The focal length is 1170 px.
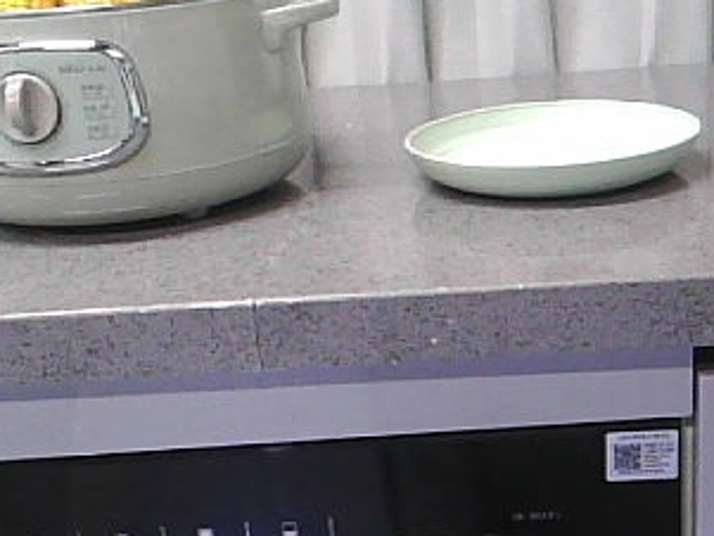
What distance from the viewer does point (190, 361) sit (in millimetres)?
621

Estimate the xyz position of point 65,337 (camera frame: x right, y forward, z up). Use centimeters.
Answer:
(-14.8, 62.2, -3.6)

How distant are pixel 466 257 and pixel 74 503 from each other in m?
0.256

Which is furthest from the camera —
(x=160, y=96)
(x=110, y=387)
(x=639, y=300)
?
(x=160, y=96)

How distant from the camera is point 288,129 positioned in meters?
0.779

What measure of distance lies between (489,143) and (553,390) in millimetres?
277

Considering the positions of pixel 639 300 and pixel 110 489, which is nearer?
pixel 639 300

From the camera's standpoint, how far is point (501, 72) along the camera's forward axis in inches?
47.41

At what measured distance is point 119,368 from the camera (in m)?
0.625

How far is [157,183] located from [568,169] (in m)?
0.243

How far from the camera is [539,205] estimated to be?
2.384 feet

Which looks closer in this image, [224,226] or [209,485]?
[209,485]

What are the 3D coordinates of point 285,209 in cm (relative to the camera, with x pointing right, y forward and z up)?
(-4.5, 77.2, 3.7)

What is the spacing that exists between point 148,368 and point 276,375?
0.065 m

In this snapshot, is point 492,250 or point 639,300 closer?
point 639,300

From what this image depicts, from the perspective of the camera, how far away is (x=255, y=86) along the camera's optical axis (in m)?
0.746

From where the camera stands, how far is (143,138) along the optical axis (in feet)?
2.320

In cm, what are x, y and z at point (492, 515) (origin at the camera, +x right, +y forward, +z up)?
(7.5, 65.4, -13.9)

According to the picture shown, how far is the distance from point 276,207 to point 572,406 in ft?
0.832

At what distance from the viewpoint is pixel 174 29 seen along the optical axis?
706 mm

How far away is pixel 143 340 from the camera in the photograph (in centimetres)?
61.9

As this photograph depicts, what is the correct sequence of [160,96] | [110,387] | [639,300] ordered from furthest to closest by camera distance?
[160,96]
[110,387]
[639,300]

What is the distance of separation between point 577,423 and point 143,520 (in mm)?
248
